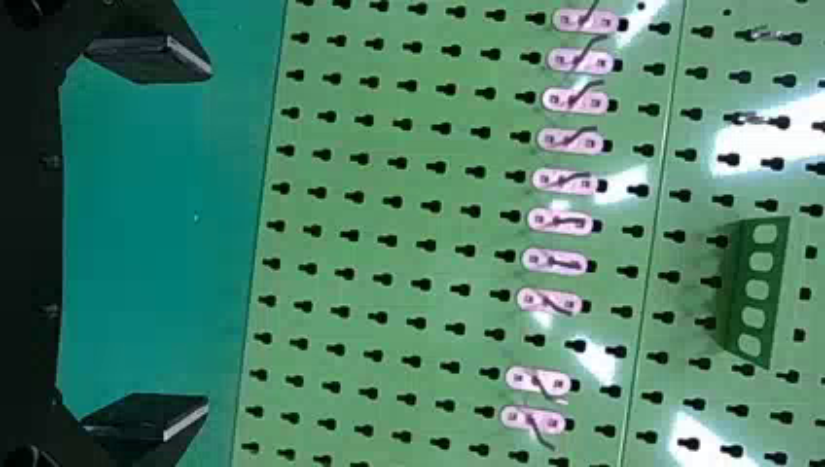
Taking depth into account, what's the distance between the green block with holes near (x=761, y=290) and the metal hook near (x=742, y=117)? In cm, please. 25.6 cm.
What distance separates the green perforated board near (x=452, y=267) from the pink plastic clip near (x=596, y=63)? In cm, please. 38.1 cm.
